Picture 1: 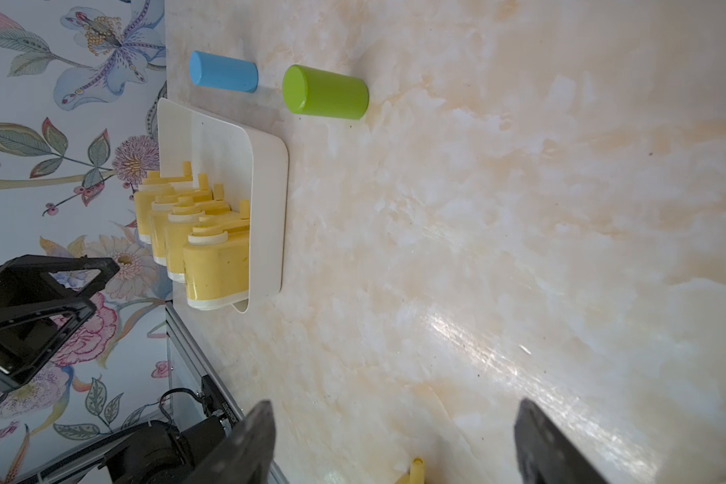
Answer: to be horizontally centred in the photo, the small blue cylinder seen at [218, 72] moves right.
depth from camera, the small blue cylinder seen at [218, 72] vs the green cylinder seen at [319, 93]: farther
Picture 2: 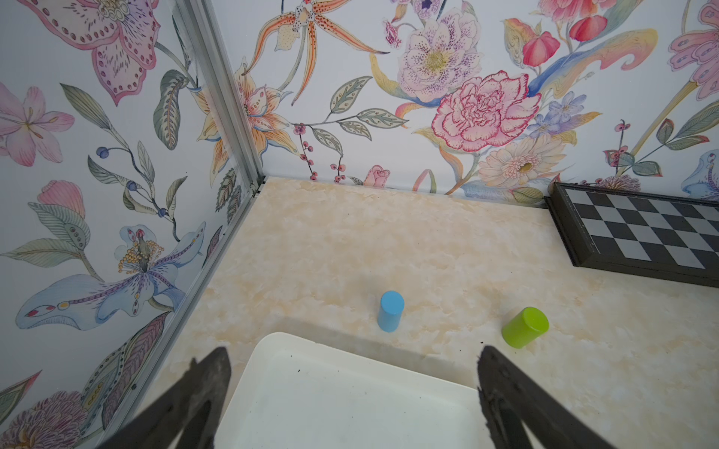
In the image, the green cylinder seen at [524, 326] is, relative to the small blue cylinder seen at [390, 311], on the right.
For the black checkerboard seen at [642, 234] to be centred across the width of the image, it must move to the left.
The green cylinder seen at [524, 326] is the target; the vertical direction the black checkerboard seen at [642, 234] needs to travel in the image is down.
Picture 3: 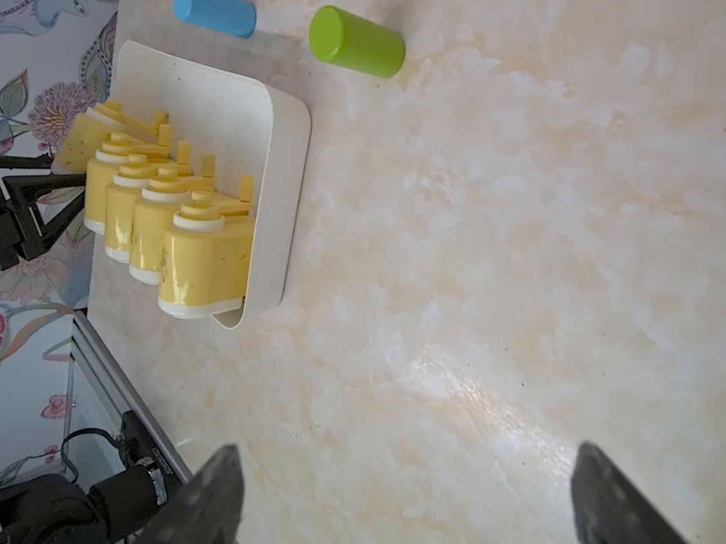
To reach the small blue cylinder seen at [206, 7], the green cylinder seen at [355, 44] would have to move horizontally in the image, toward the left.
